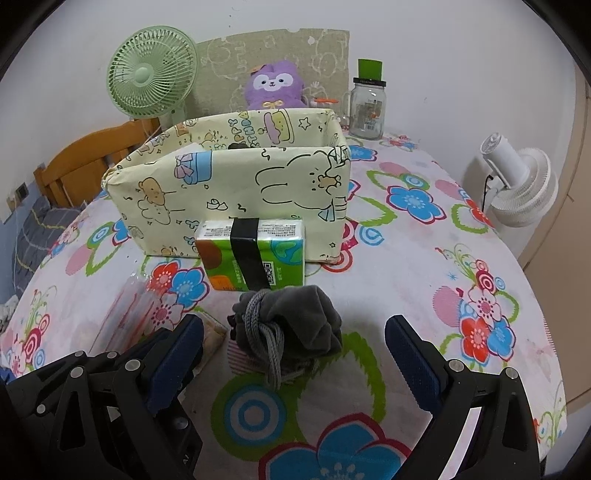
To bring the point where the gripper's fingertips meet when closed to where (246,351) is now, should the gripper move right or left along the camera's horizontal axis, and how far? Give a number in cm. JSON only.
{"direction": "left", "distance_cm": 2.6}

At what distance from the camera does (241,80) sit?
0.46 meters

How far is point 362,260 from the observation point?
188 millimetres

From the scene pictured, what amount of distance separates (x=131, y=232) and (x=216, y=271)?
0.10 meters

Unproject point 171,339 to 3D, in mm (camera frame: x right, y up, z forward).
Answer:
(-53, -37, 82)

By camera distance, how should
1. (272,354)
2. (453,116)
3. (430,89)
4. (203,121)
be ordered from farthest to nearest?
1. (453,116)
2. (430,89)
3. (203,121)
4. (272,354)

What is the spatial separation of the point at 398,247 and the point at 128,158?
27.0 cm

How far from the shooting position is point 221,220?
0.15 m

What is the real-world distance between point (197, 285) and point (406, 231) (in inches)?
8.09

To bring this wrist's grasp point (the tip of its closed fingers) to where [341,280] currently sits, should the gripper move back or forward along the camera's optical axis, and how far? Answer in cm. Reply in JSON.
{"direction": "forward", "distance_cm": 4.6}

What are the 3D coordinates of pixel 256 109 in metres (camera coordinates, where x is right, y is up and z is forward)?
(-0.080, 0.309, 0.417)

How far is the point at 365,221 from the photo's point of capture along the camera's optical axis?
225 millimetres

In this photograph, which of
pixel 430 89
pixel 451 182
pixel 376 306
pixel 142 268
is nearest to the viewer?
pixel 376 306

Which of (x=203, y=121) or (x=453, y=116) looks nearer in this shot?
(x=203, y=121)

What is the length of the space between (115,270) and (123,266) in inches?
0.44

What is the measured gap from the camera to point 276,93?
1.316 ft

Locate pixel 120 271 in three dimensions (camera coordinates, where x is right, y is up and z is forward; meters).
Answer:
(-0.184, -0.019, 0.190)

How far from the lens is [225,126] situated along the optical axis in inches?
9.29

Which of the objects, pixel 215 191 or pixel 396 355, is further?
pixel 215 191

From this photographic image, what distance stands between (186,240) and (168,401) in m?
0.14

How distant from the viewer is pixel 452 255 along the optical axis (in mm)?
186

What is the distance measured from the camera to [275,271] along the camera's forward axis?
0.494 ft

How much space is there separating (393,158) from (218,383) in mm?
412

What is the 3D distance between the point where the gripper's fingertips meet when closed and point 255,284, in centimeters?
4.6

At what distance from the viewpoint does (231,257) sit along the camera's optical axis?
0.15m

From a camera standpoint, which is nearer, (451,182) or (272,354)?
(272,354)

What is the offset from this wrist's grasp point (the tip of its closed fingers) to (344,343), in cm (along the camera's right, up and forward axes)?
(3.2, -2.2, 0.8)
